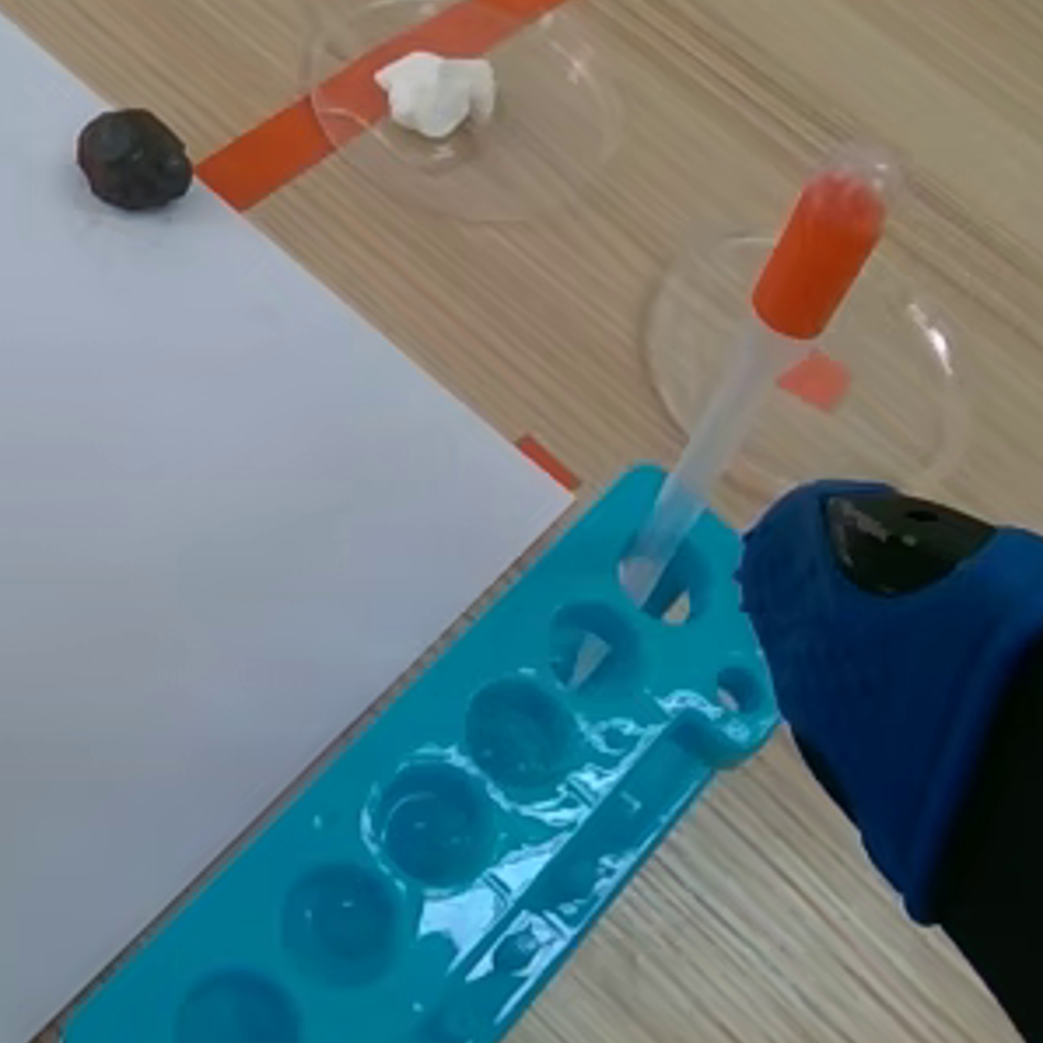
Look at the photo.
[request] To centre the rough dark mineral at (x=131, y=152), which direction would be productive to pan, right or left?
[reply] left
[request] To lose sight of the rough dark mineral as quickly as possible by panning, which way should the camera go, right or left?
[reply] right
